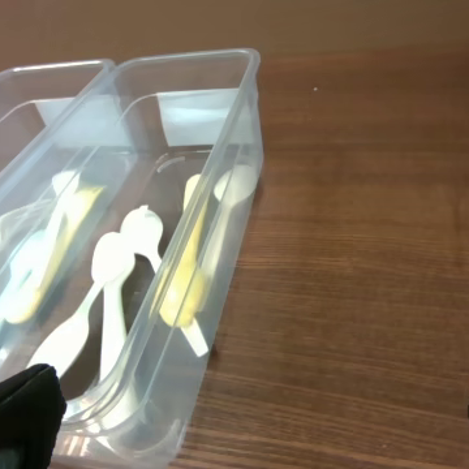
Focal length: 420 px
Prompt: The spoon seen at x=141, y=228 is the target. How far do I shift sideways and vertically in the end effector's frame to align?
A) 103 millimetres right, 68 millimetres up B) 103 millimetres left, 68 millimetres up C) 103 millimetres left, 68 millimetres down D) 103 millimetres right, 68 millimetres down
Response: C)

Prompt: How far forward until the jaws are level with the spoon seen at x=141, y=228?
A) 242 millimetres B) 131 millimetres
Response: A)

